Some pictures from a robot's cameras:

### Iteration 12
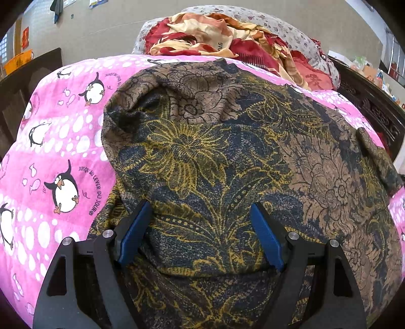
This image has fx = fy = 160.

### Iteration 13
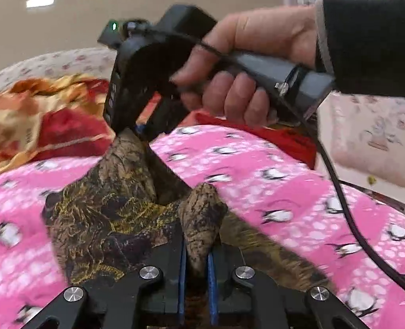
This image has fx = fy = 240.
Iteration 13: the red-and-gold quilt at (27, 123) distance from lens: 59.4 centimeters

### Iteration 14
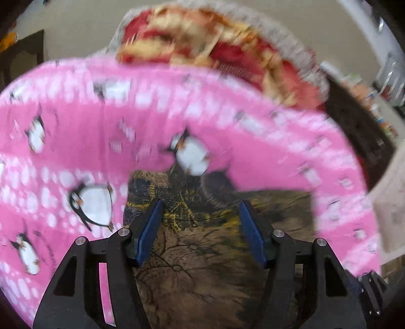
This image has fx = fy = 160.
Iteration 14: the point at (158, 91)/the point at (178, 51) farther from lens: the point at (178, 51)
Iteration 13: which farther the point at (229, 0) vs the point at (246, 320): the point at (229, 0)
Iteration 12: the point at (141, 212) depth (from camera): 9.0 centimeters
